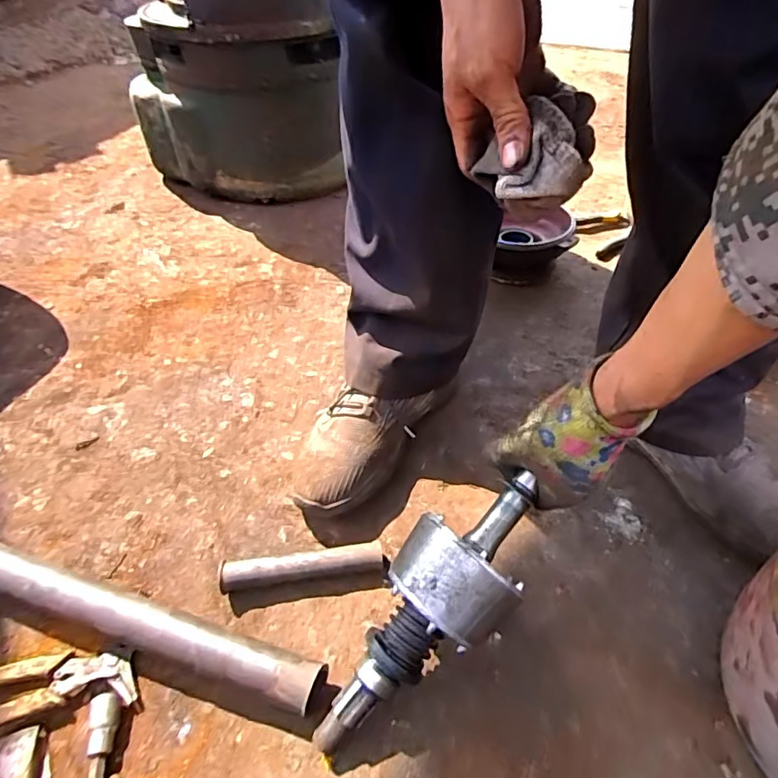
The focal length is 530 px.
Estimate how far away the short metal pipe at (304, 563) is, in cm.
49.6
